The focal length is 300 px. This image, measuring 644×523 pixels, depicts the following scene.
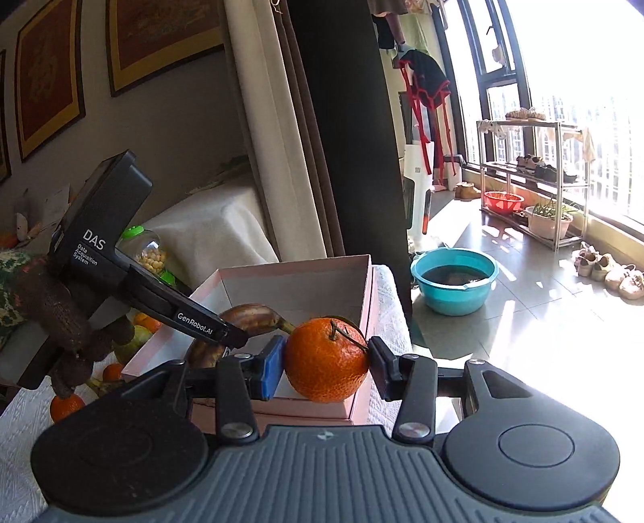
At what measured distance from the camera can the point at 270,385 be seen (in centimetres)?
10.5

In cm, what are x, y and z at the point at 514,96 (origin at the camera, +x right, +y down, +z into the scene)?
(157.4, -146.0, 180.5)

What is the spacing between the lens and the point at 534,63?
4.698 ft

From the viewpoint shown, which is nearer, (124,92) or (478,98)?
(124,92)

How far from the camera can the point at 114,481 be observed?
32 millimetres

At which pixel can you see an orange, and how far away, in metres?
(322, 370), 0.118 metres

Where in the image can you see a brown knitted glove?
[60, 322]

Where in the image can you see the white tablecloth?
(24,443)

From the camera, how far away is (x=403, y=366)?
0.347 feet

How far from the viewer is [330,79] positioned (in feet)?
2.58

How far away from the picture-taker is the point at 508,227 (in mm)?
1840

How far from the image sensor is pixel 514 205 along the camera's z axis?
6.273 feet

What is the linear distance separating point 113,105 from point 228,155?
71.7cm

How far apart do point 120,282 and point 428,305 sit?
1184 mm

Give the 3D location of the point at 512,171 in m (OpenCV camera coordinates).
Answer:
(1.298, -0.701, 1.707)

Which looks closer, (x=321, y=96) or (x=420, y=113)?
(x=321, y=96)

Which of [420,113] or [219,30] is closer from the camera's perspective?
[219,30]

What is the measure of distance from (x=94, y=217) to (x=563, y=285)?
63.96 inches

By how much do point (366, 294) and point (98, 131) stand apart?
5.325 feet

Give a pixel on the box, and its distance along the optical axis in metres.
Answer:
(294, 267), 0.342 metres

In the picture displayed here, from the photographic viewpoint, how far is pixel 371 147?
2.920ft
